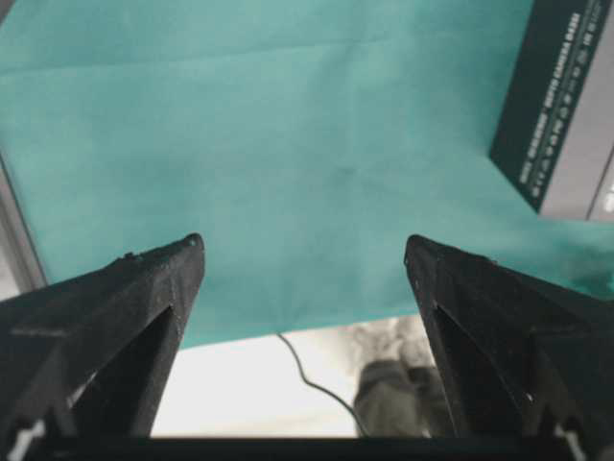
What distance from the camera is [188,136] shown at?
41.2cm

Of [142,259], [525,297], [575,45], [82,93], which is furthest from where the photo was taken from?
[82,93]

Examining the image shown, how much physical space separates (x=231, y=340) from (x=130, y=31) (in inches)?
9.85

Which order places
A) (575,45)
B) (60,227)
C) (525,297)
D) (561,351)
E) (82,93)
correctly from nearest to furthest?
(561,351)
(525,297)
(575,45)
(82,93)
(60,227)

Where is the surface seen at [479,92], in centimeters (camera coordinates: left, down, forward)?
(-12.5, -9.1, 41.9)

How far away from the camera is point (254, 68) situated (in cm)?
39.5

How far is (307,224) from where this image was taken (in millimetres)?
454

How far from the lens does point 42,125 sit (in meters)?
0.397

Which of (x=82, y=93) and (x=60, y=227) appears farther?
(x=60, y=227)

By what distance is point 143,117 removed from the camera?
1.320 ft

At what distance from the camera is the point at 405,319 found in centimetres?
50.1

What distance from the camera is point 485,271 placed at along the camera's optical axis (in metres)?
0.127

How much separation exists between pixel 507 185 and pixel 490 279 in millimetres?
357

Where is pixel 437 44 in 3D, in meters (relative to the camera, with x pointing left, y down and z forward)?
(-0.092, -0.119, 0.400)

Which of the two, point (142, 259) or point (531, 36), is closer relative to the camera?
point (142, 259)

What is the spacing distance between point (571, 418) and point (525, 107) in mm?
345

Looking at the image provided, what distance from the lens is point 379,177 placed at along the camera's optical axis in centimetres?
44.1

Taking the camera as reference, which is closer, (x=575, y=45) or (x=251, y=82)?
(x=575, y=45)

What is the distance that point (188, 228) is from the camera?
0.445 m

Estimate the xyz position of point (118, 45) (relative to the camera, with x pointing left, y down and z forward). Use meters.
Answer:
(0.111, -0.112, 0.379)

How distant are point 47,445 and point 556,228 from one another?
456 mm

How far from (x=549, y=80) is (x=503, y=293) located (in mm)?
299
